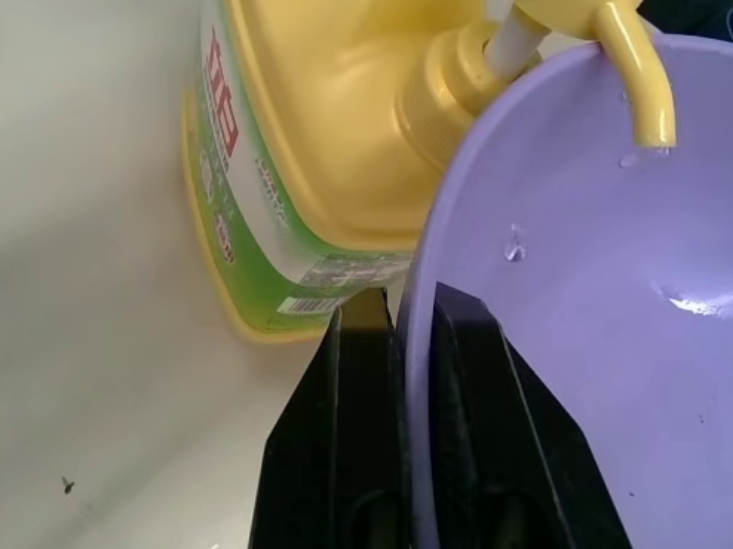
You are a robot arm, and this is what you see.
How far away from the viewer does point <512, 14> sit (cm)?
Roughly 12.7 centimeters.

Which of these two is further from the camera: the bowl at <655, 340>, point <287, 22>?
Farther: point <287, 22>

Less than 36 centimeters between the lens and point <342, 193>?
Yes

I need the actual distance from point <342, 193> to the bowl at <655, 340>, not the on-screen one. Give it in cm.
8.7 centimeters

Looking at this photo, would you say point <321, 352> is nearer to the camera than point <331, 37>?
Yes

Point <368, 432> is how far from the camera (cm)?
Close to 6.3 centimeters.

How far is point <321, 352> to point <287, 22> (cm)?
Straight line: 11.9 centimeters.

